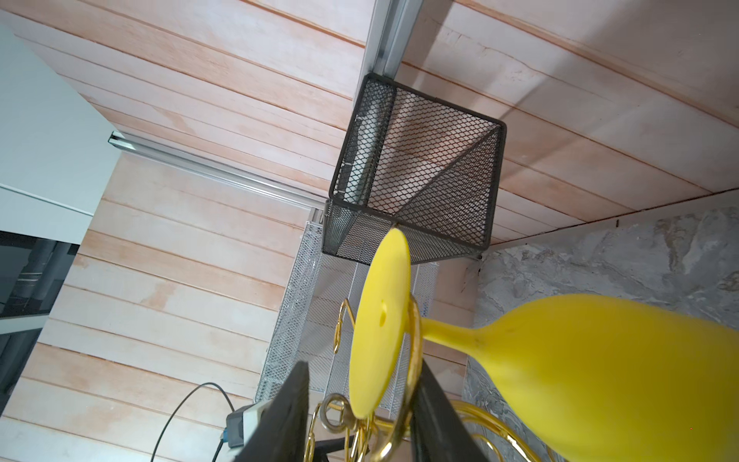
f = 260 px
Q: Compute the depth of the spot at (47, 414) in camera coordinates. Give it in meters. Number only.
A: 0.536
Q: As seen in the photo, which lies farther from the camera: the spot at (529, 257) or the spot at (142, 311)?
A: spot at (142, 311)
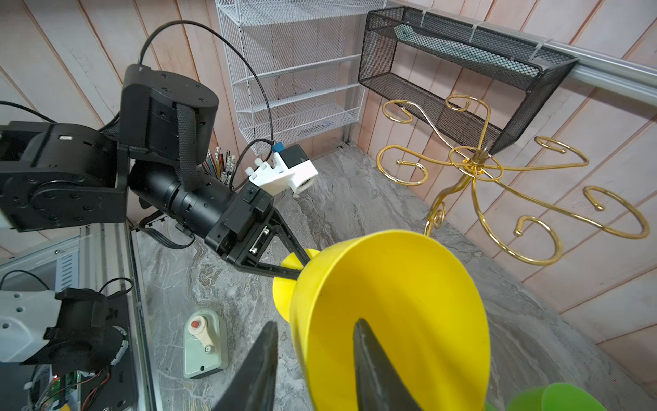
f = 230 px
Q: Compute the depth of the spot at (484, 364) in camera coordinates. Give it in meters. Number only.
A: 0.118
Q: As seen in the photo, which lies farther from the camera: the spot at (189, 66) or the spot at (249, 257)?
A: spot at (189, 66)
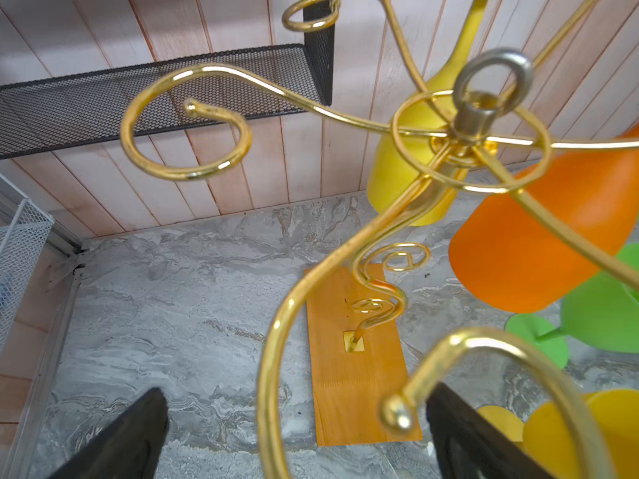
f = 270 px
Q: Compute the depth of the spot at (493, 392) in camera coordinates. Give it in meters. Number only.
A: 0.347
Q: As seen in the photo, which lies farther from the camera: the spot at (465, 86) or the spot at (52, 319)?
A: spot at (52, 319)
